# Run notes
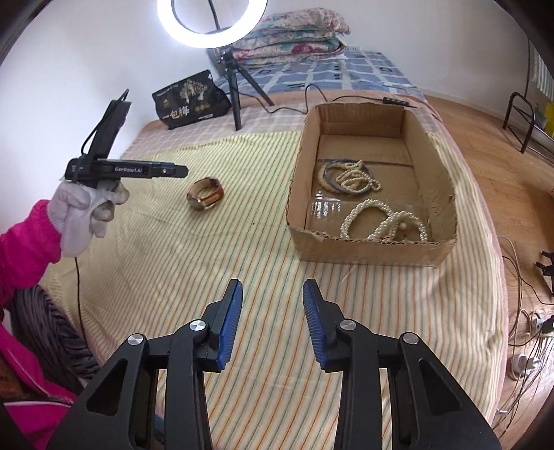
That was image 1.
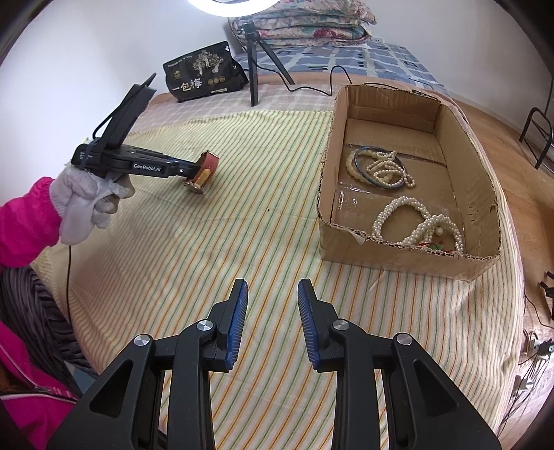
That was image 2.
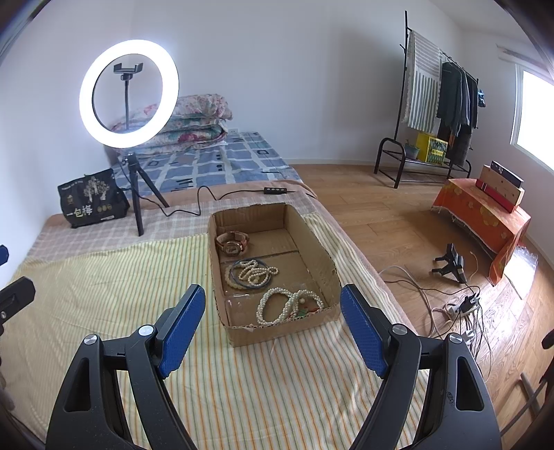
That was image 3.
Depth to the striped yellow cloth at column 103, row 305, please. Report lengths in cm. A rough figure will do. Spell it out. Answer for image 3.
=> Twenty-eight centimetres.
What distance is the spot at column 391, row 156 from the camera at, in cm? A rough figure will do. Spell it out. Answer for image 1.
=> Twenty-eight centimetres.
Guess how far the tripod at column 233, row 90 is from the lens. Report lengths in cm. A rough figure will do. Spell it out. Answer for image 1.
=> Forty-one centimetres.
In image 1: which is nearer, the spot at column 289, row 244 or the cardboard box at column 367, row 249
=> The cardboard box at column 367, row 249.
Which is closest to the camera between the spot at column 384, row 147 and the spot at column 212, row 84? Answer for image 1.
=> The spot at column 384, row 147.
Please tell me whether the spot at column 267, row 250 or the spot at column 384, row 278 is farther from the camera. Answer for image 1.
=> The spot at column 267, row 250.
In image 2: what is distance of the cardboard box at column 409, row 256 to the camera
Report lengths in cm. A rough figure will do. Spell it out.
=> Twelve centimetres.
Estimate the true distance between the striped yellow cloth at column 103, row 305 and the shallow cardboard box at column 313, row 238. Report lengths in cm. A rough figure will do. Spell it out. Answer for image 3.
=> Forty centimetres.
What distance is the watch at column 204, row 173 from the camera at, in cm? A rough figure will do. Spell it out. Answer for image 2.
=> Twenty-six centimetres.
